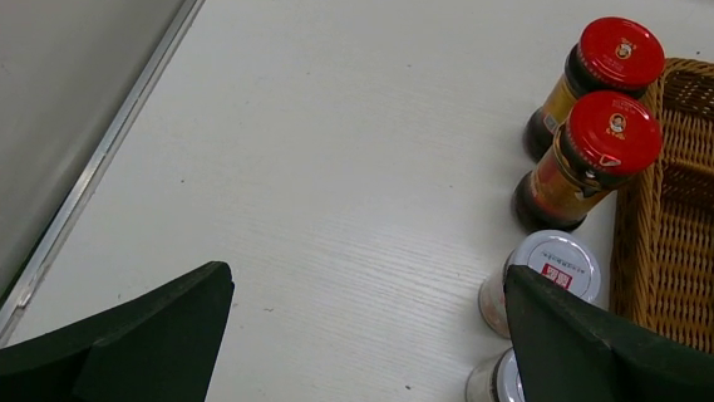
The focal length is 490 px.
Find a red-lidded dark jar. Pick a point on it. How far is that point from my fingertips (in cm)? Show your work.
Where the fingertips would meet: pixel (365, 275), depth ~ 14.9 cm
Red-lidded dark jar: pixel (616, 57), depth ~ 36.4 cm
Forward = object depth - fingertip depth = 36.4 - 14.9 = 21.5 cm
Right of the fingertips ~ 17.9 cm
Down from the fingertips ~ -13.8 cm
Distance = sqrt(forward**2 + right**2 + down**2) = sqrt(21.5**2 + 17.9**2 + (-13.8)**2) = 31.2 cm
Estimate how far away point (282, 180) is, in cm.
44.8
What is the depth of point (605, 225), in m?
0.454
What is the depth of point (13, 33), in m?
0.385
